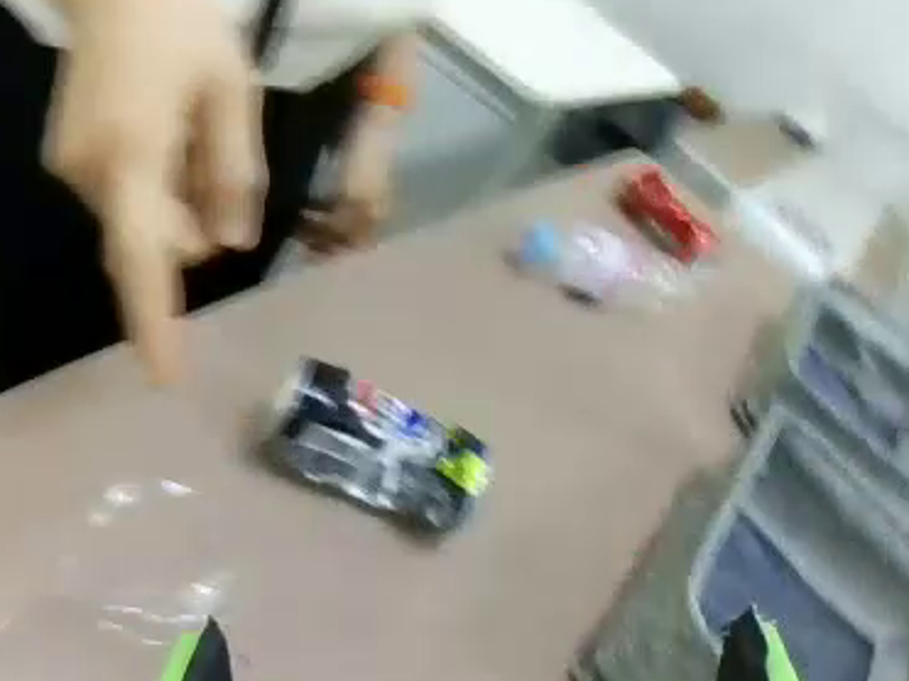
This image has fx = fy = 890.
Which is closest to the camera between the cup and the dark can?
[A] the dark can [B] the cup
[B]
How long would the dark can be if I held it up to a ruler?
[A] 10.7 centimeters [B] 2.8 centimeters [C] 6.8 centimeters [D] 4.3 centimeters
[A]
the dark can how wide
[A] 5.7 centimeters [B] 11.2 centimeters
[A]
